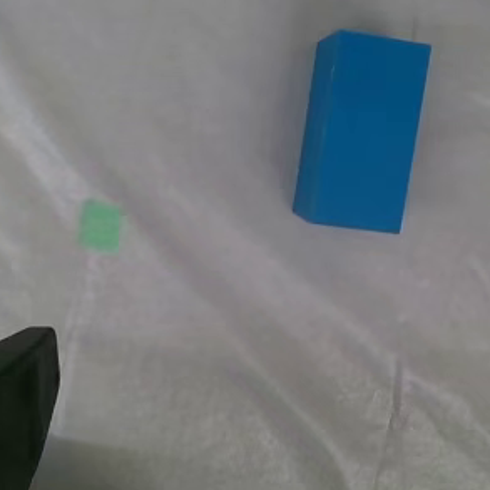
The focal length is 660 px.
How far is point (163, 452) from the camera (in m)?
0.323
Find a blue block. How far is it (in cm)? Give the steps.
Pixel: (368, 82)
Edges: (347, 226), (375, 35)
Size in the image = √((375 - 347)² + (226 - 35)²) = 193 px
Physical size ≈ 7.8 cm
Distance from the camera = focal length · physical size / size in the image = 660 · 7.8 / 193 = 26.7 cm
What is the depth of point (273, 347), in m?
0.322
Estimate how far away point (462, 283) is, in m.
0.327
